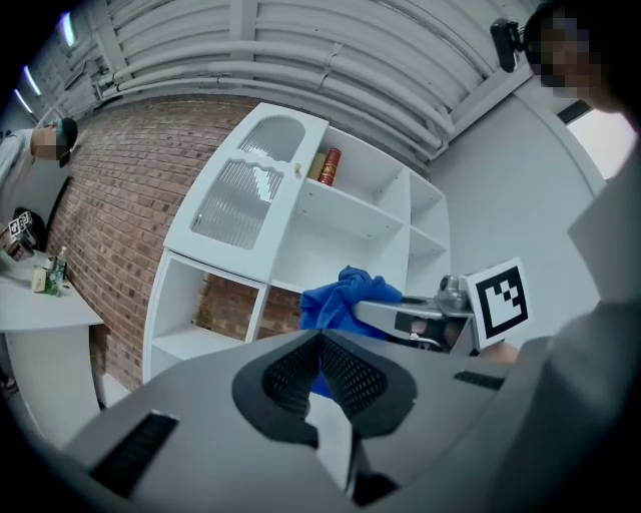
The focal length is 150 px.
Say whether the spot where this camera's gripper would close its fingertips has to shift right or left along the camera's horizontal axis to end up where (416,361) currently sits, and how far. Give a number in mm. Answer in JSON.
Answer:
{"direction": "right", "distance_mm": 40}

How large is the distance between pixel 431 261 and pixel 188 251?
0.935 metres

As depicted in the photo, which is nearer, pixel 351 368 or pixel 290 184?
pixel 351 368

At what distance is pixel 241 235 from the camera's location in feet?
1.153

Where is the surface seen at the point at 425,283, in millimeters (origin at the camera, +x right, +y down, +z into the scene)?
(515, 138, 646)

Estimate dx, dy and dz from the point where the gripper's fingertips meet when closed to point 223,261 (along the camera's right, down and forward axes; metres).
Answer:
(-0.234, -0.039, 0.213)

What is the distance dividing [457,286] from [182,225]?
0.553 metres

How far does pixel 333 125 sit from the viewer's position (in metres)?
0.959

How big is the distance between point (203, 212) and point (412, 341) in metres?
0.495

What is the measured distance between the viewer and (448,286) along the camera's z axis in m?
0.147

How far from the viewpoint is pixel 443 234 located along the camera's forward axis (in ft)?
2.033

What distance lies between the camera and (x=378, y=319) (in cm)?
15.4

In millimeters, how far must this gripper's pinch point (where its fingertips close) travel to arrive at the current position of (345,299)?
72

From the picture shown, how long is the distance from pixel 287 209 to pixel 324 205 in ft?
0.656

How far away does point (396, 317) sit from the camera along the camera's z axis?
140 mm

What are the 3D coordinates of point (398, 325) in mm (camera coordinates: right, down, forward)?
(81, 72, 137)

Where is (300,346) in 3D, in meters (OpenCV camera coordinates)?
(-0.012, 0.056, 0.084)

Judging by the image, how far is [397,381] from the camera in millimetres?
47

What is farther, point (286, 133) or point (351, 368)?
point (286, 133)

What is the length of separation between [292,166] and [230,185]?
189 mm

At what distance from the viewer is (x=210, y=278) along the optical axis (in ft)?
1.896

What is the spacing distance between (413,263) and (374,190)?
18.08 inches

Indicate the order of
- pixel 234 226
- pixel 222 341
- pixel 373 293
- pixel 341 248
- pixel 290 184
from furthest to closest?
pixel 341 248
pixel 222 341
pixel 290 184
pixel 234 226
pixel 373 293

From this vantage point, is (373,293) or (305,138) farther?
(305,138)

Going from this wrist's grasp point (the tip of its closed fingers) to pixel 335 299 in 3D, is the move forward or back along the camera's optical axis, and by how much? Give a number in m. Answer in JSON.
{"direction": "forward", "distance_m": 0.071}

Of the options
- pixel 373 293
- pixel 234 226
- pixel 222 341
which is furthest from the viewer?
pixel 222 341

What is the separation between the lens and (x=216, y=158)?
1.174 ft
